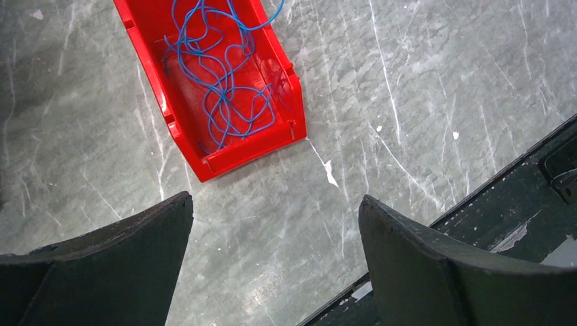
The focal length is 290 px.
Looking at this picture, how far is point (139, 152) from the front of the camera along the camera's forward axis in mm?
312

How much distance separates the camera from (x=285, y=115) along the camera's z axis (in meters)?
0.321

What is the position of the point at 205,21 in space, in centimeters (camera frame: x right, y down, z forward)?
(-8.3, -14.5, 29.5)

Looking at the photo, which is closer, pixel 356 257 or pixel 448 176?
pixel 356 257

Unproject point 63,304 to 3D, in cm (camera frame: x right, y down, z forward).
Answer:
(-4.9, 3.0, 6.3)

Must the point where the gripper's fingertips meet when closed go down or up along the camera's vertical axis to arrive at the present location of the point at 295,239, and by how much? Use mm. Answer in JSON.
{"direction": "down", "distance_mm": 67}

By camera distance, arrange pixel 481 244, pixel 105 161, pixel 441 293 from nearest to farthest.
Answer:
pixel 441 293
pixel 105 161
pixel 481 244

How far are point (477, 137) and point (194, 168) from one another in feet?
1.168

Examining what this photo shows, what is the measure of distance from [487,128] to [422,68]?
11.9 cm

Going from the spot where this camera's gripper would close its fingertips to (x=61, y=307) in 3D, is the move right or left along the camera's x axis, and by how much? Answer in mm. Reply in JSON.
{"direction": "left", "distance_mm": 43}

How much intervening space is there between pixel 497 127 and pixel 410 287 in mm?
400

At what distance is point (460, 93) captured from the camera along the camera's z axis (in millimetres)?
386

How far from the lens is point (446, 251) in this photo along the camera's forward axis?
77mm

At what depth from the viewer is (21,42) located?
0.304m

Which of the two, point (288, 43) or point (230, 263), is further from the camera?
point (288, 43)

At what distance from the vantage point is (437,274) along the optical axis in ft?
0.231

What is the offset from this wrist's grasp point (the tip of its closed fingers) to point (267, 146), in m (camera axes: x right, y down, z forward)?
(-0.014, -0.036, 0.150)

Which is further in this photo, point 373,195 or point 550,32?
point 550,32

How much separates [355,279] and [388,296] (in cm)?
25.2

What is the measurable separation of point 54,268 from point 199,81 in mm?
285

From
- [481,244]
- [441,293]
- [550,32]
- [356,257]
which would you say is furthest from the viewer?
[550,32]

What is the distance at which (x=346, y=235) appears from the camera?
341 millimetres

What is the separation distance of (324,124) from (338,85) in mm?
53

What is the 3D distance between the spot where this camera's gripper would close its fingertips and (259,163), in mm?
186

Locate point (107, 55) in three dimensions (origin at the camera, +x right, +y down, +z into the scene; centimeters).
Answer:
(-19.6, -12.0, 31.7)

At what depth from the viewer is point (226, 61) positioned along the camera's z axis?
33.4 centimetres

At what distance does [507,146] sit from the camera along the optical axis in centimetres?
38.9
